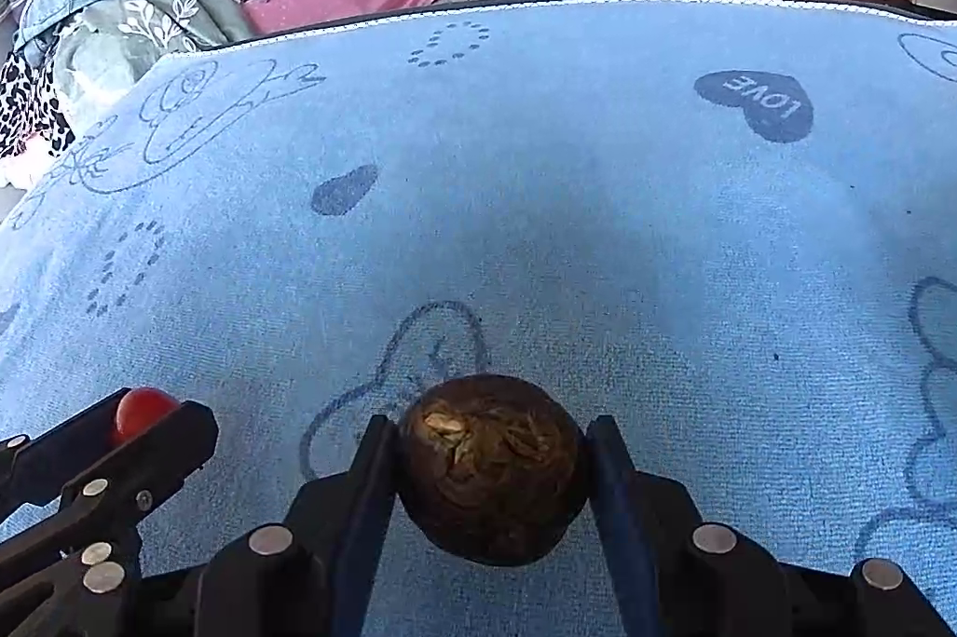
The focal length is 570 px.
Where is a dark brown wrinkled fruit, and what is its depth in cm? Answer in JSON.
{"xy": [491, 454], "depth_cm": 10.2}
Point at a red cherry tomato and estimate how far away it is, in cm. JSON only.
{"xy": [144, 403], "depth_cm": 14.6}
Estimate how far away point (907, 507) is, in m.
0.13
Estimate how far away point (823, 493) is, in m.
0.14
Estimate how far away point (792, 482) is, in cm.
14.3
